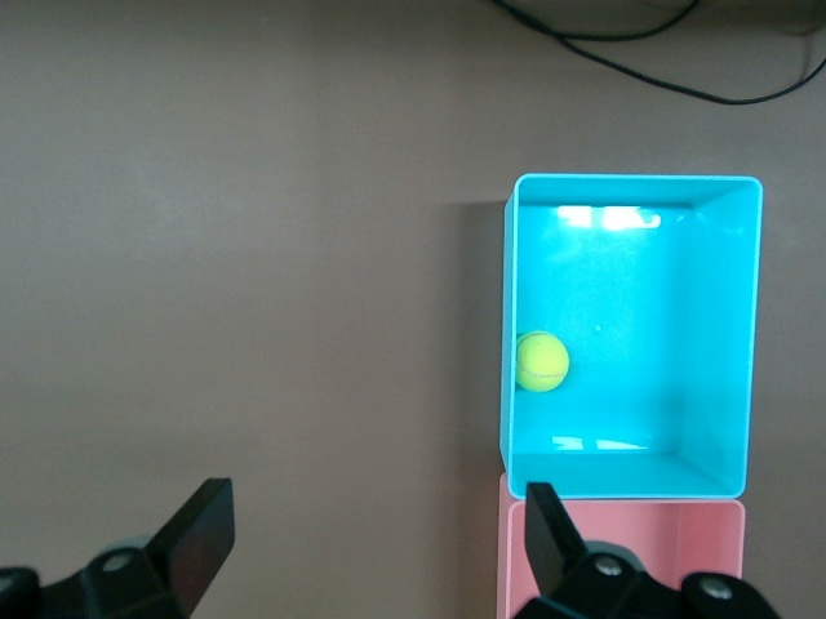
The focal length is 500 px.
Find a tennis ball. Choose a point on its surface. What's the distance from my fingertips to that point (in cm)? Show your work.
Where the fingertips would meet: at (383, 493), depth ≈ 16.4 cm
Tennis ball: at (543, 361), depth ≈ 52.2 cm
Ahead = object depth − fingertip depth = 52.2 − 16.4 = 35.8 cm
Right of the fingertips ≈ 14.4 cm
Down from the fingertips ≈ -0.7 cm
Distance = √(ahead² + right² + down²) = √(35.8² + 14.4² + (-0.7)²) = 38.6 cm
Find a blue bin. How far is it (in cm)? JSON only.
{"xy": [633, 267], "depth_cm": 58.1}
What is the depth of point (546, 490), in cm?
13.8
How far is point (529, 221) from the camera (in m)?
0.577
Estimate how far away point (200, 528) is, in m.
0.127
